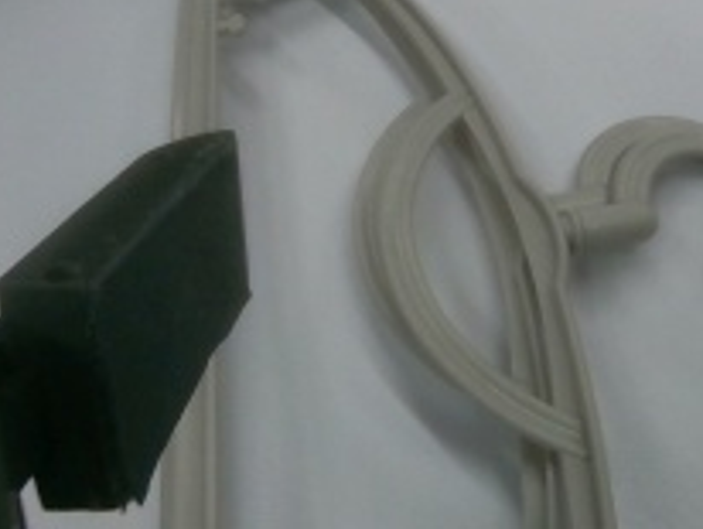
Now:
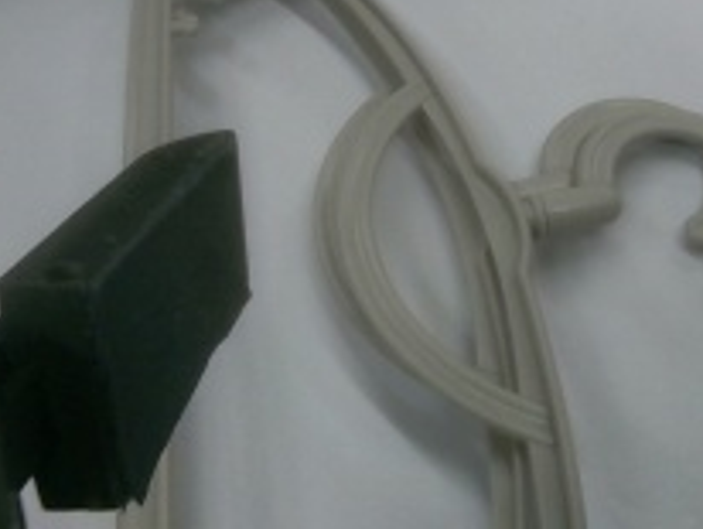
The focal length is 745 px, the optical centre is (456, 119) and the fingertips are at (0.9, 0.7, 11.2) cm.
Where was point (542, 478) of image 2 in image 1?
[575, 490]
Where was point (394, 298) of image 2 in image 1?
[433, 306]
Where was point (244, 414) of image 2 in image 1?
[281, 416]
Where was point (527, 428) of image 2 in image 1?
[560, 439]
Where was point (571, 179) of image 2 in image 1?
[607, 195]
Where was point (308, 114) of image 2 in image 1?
[350, 119]
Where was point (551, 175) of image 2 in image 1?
[587, 191]
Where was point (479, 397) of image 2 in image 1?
[514, 407]
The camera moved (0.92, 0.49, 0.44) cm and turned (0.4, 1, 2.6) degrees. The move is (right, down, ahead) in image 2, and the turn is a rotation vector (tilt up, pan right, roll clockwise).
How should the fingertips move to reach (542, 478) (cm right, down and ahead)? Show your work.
Same point in image 1: (575, 490)
Lens distortion: small
Without the rotation = (575, 490) rotated by (-0.4, -1, -2.6) degrees = (579, 490)
Disparity in x = 579 − 542 = 37 px
Pixels from centre = 579 − 456 = 123 px
Depth = (focal length × move right − pixels from centre × move ahead) ÷ disparity = (745 × 0.92 − 123 × 0.44) ÷ 37 = (685.4 − 54.12) ÷ 37 = 631.28 ÷ 37 = 17.1 cm
Right of the camera = (x − centre x) × depth ÷ focal length = (542 − 456) × 17.1 ÷ 745 = 2.0 cm
Down from the camera = (y − centre y) × depth ÷ focal length = (478 − 119) × 17.1 ÷ 745 = 8.2 cm
From the fingertips = (right, down, depth) − fingertips = (2.0, 8.2, 17.1) − (0.9, 0.7, 11.2) = (1.1, 7.5, 5.9) cm
Between the fingers? no
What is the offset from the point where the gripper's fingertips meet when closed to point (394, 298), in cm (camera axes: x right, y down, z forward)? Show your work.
Same point in image 1: (433, 306)
Lens distortion: small
Without the rotation = (433, 306) rotated by (-0.4, -1, -2.6) degrees = (429, 313)
Disparity in x = 429 − 394 = 35 px
Pixels from centre = 429 − 456 = -27 px
Depth = (focal length × move right − pixels from centre × move ahead) ÷ disparity = (745 × 0.92 − (-27) × 0.44) ÷ 35 = (685.4 − (-11.88)) ÷ 35 = 697.28 ÷ 35 = 19.9 cm
Right of the camera = (x − centre x) × depth ÷ focal length = (394 − 456) × 19.9 ÷ 745 = -1.7 cm
Down from the camera = (y − centre y) × depth ÷ focal length = (298 − 119) × 19.9 ÷ 745 = 4.8 cm
From the fingertips = (right, down, depth) − fingertips = (-1.7, 4.8, 19.9) − (0.9, 0.7, 11.2) = (-2.6, 4.1, 8.7) cm
Between the fingers? no
